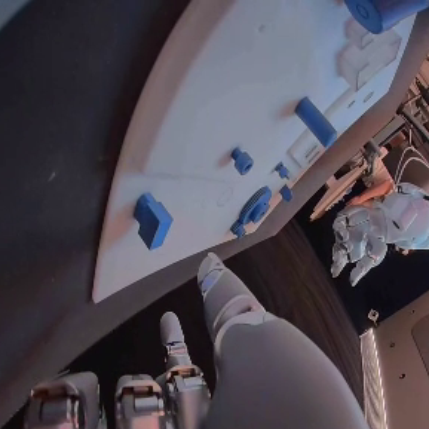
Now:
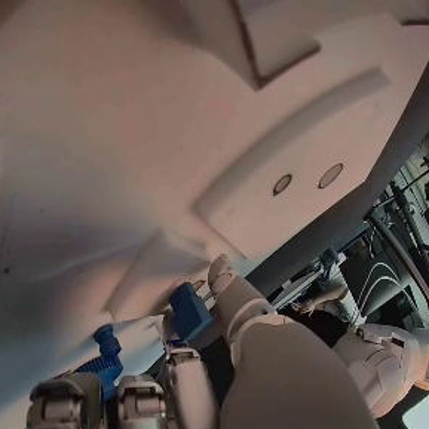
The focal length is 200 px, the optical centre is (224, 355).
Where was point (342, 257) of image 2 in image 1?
[384, 151]
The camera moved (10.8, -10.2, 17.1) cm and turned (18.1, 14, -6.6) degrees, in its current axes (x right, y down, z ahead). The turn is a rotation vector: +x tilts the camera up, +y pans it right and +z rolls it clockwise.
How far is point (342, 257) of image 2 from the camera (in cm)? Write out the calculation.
Match in image 1: (384, 151)
Lens distortion: too large to triangulate
Depth by eye ≈ 116.8 cm
